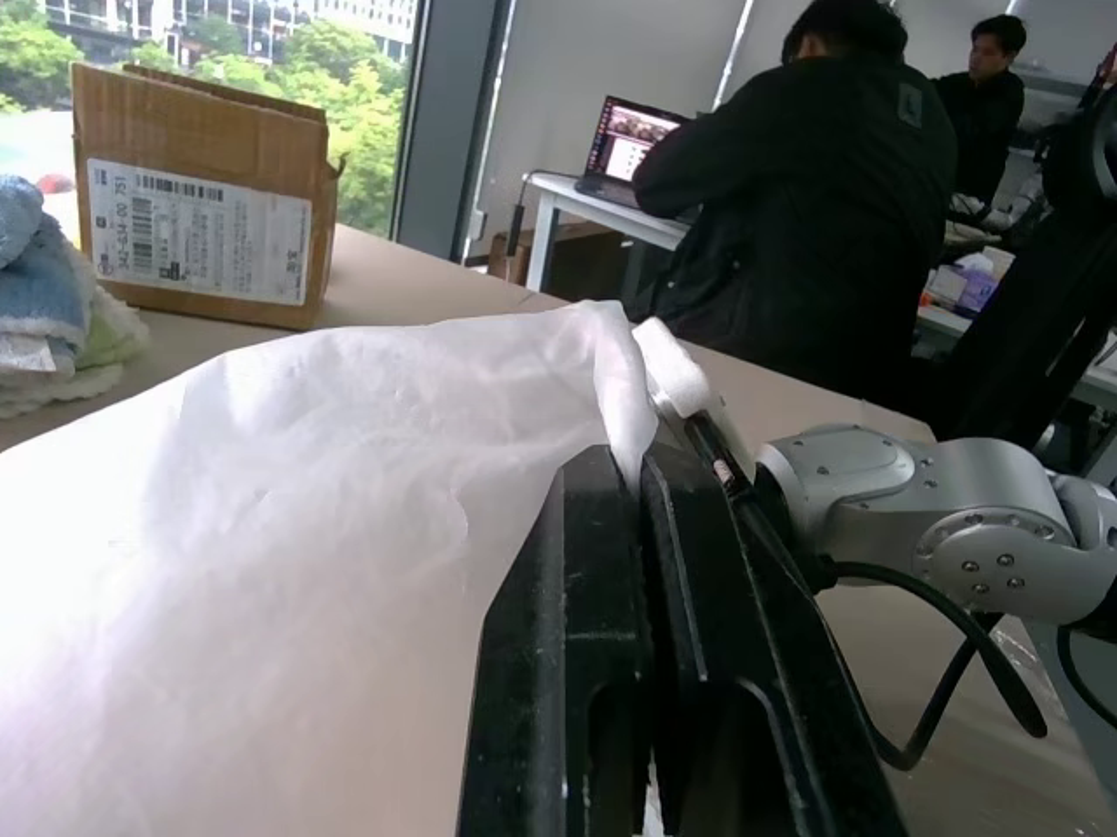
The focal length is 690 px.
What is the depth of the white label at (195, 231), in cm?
41.8
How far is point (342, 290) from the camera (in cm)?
52.0
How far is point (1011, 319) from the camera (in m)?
0.897
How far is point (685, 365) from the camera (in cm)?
13.3
